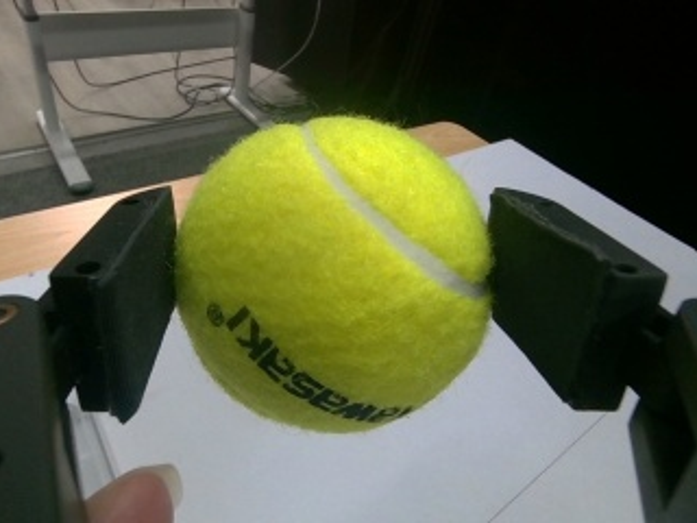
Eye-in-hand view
- the tennis ball at (334, 262) breadth: 6.6 cm
- the tennis ball at (334, 262) observed depth: 8.4 cm
